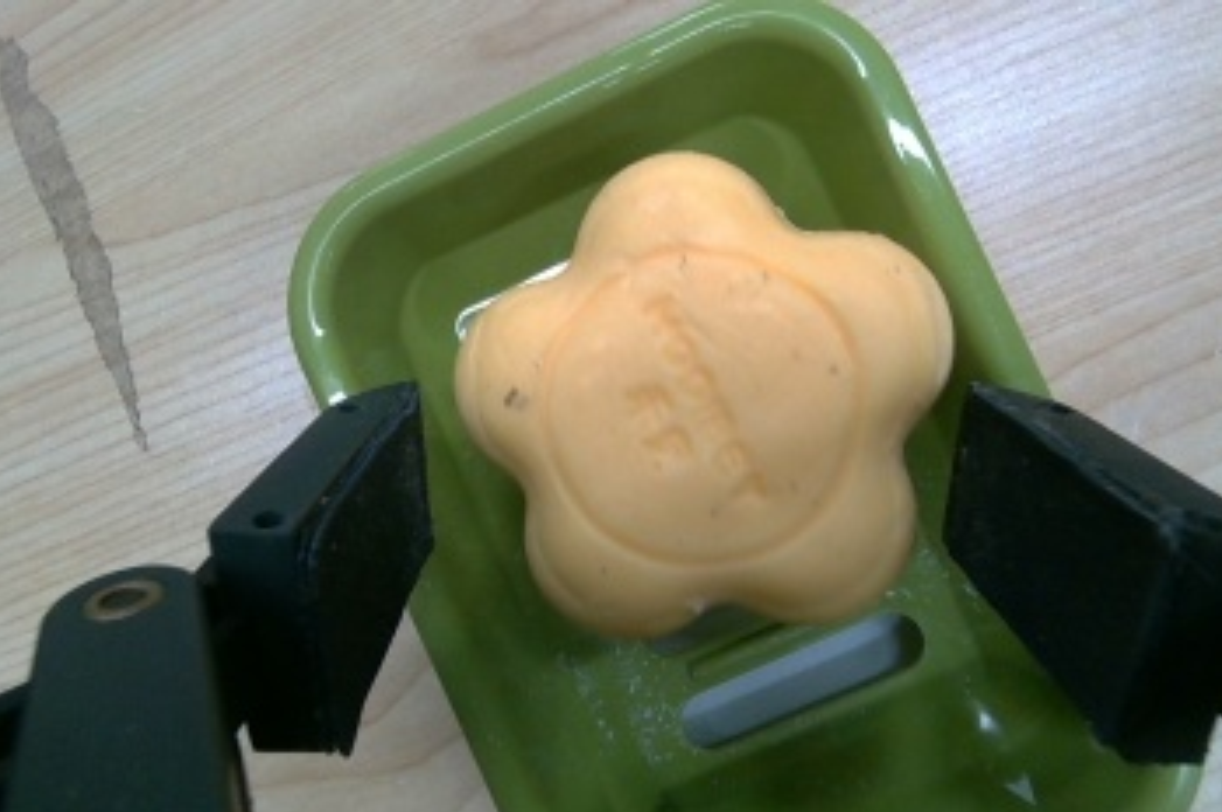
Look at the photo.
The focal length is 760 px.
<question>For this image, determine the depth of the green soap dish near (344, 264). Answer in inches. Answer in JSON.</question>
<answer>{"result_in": 4.4}</answer>
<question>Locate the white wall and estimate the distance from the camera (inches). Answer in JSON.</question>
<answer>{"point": null, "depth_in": null}</answer>
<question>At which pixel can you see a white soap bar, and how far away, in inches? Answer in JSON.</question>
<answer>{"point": null, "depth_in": null}</answer>
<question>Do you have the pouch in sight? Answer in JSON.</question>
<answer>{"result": false}</answer>
